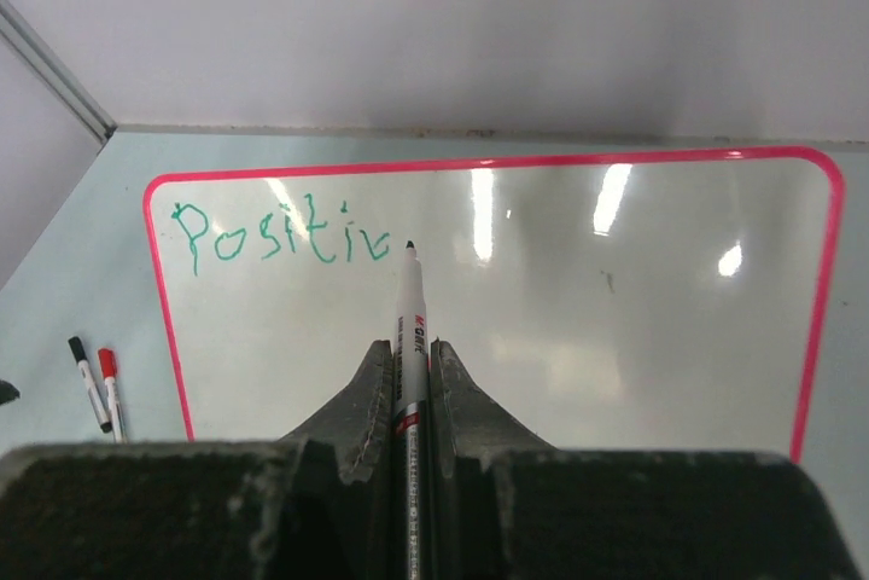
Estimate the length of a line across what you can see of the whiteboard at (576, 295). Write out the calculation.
Physical span ~ 42.7 cm
Edge pixels: (157, 281), (825, 304)
Span in pixels = sqrt((825 - 157)**2 + (304 - 281)**2) = 668 px
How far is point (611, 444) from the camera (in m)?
0.33
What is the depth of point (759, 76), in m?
0.52
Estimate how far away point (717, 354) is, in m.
0.29
